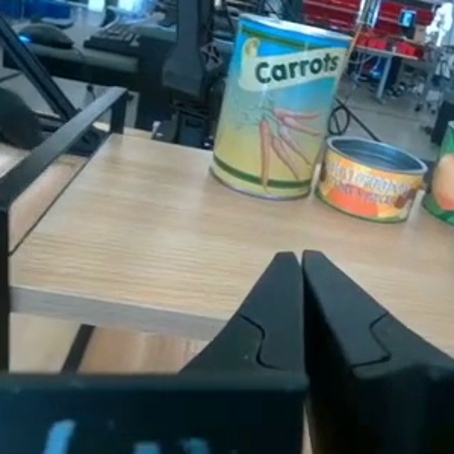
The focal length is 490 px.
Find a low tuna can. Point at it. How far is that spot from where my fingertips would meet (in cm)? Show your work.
Where the fingertips would meet: pixel (288, 277), depth ≈ 10.9 cm
Low tuna can: pixel (370, 174), depth ≈ 31.0 cm
Forward = object depth - fingertip depth = 31.0 - 10.9 = 20.1 cm
Right of the fingertips ≈ 7.1 cm
Down from the fingertips ≈ -3.1 cm
Straight-line distance = √(forward² + right² + down²) = √(20.1² + 7.1² + (-3.1)²) = 21.5 cm
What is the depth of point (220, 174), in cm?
32.7
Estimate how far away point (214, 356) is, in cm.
6.0
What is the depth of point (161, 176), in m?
0.316
